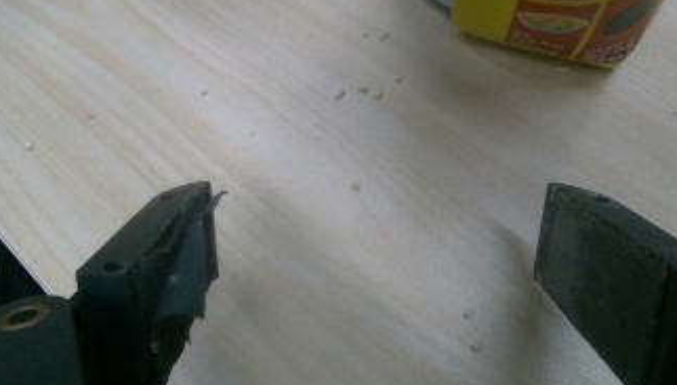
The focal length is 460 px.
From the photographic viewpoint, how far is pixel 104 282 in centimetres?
5.8

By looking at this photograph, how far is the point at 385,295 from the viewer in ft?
0.37

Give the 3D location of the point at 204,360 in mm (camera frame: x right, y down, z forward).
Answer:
(-32, 40, 110)

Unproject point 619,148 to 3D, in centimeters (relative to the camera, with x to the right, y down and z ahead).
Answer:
(7.6, -1.2, 12.3)

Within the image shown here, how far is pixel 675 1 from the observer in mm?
139

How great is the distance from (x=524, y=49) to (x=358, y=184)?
0.07 meters

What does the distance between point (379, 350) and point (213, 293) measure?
0.04 metres

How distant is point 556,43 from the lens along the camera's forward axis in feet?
0.39

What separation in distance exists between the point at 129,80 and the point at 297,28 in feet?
0.18

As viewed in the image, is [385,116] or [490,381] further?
[385,116]

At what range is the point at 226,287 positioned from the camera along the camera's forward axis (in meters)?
0.12

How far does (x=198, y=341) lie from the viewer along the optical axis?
0.11 m

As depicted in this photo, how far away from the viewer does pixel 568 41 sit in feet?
0.38

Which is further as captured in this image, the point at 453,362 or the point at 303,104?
the point at 303,104

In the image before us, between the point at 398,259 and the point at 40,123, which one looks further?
the point at 40,123

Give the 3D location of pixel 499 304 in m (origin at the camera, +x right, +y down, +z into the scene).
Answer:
(0.039, 0.027, 0.111)

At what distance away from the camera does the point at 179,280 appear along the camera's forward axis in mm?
72

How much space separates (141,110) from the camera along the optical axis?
13.7 cm

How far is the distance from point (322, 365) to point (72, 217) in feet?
0.26

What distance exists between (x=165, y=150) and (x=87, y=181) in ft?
0.08

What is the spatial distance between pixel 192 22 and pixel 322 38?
0.04 metres
